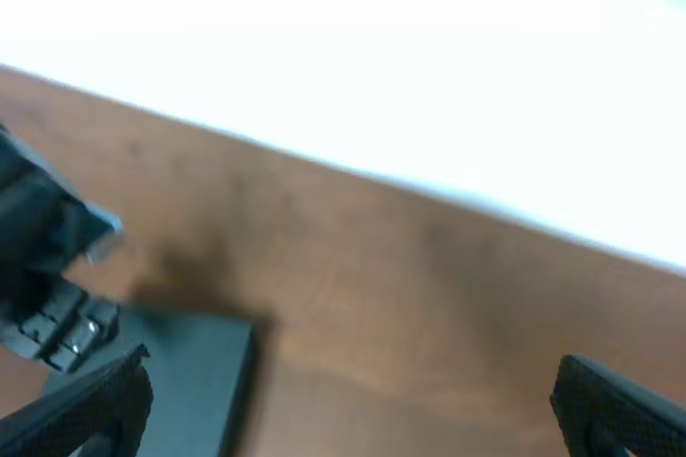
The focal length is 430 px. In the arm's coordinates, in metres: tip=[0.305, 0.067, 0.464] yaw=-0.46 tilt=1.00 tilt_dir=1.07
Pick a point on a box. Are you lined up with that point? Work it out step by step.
Box: pixel (189, 385)
Going straight down, the gripper lands: below the picture
Error right in the picture ≈ -0.149 m
Error up in the picture ≈ 0.089 m
Picture right, in the arm's axes = (cos(yaw), sin(yaw)) = (cos(-0.46), sin(-0.46)) = (0.896, -0.444)
Picture up, in the arm's axes = (-sin(yaw), cos(yaw)) = (0.444, 0.896)
Move = error right × picture right + error up × picture up = -0.149 × (0.896, -0.444) + 0.089 × (0.444, 0.896) = (-0.094, 0.146) m
New position = tip + move = (0.305, 0.067) + (-0.094, 0.146) = (0.211, 0.213) m
Length of the move = √((-0.094)² + 0.146²) = 0.174 m
Lined up (within 0.02 m)? 0.174 ≥ 0.02, so no
